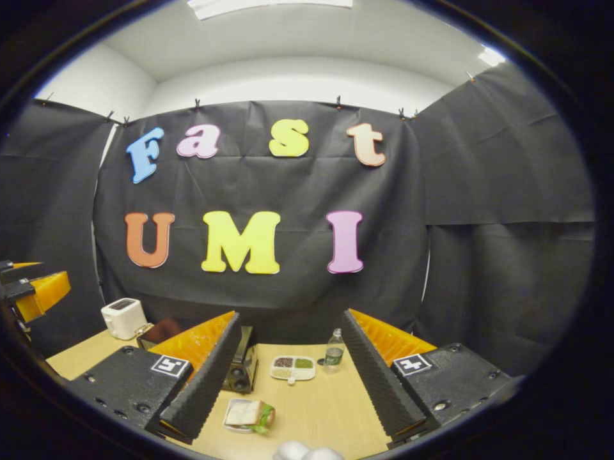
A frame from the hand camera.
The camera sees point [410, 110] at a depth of 1.005 meters.
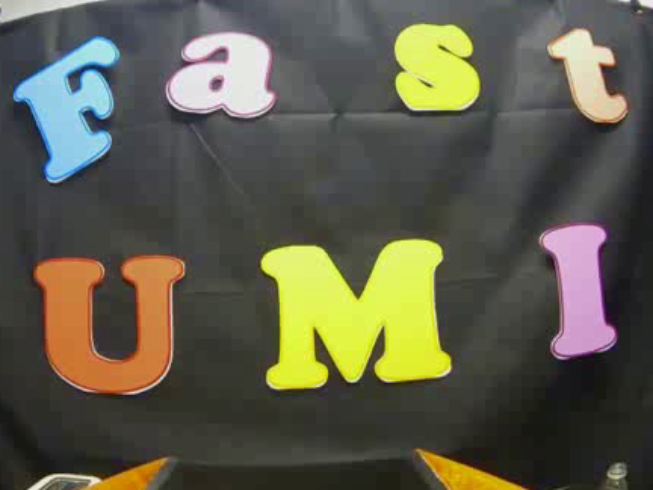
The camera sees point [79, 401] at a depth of 0.758 meters.
